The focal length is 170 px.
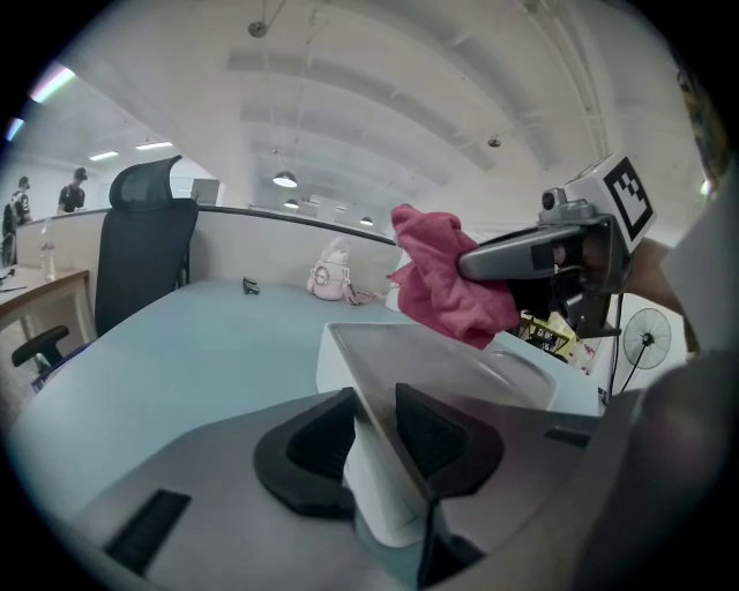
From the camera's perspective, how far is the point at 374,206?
17.995 feet

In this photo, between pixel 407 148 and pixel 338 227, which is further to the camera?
pixel 407 148

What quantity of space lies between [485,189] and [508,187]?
532mm

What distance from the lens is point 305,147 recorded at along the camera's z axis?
10.766 feet

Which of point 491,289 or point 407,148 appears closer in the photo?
point 491,289

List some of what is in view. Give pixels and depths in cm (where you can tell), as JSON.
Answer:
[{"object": "cloth", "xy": [445, 283], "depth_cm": 14.5}, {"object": "thin box wall", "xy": [381, 381]}]

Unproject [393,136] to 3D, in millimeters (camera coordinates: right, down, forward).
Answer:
(468, -3309, 2832)

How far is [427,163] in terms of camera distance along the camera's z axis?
11.077 feet

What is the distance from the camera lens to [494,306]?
0.139 meters

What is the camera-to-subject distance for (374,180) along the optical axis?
4.380 meters

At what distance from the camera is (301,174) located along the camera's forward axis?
170.09 inches

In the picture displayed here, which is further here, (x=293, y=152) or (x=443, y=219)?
(x=293, y=152)

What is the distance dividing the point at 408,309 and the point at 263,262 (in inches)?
23.19

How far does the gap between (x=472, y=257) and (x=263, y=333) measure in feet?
1.115

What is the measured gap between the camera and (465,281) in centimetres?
14.3

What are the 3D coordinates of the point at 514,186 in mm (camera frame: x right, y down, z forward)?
(2941, -2254, 2590)

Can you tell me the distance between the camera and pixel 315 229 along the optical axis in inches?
23.57

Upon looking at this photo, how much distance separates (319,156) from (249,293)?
15.916 ft
